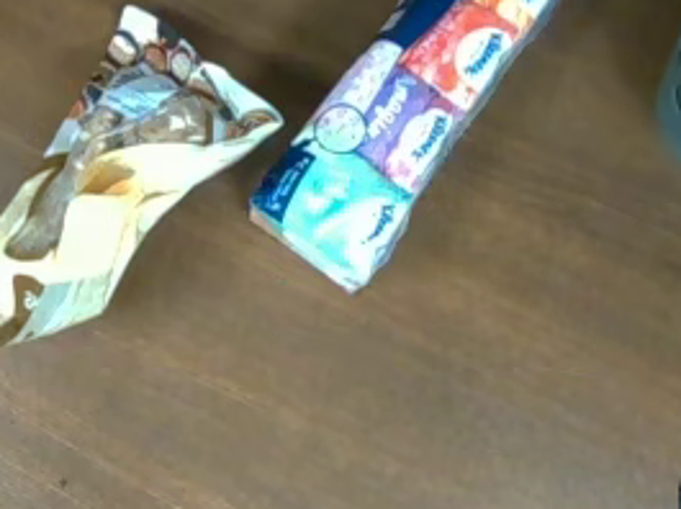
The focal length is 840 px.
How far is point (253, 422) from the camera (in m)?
0.453
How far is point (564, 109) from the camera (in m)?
0.499
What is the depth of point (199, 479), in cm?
44.6
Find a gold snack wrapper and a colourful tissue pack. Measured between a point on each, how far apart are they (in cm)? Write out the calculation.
Gold snack wrapper: at (168, 122), depth ≈ 43.2 cm
Colourful tissue pack: at (332, 199), depth ≈ 41.9 cm
Difference in the image plane ≈ 9.3 cm
Depth difference = 43.2 - 41.9 = 1.3 cm
Total distance = √(difference in the image plane² + depth difference²) = √(9.3² + 1.3²) = 9.4 cm
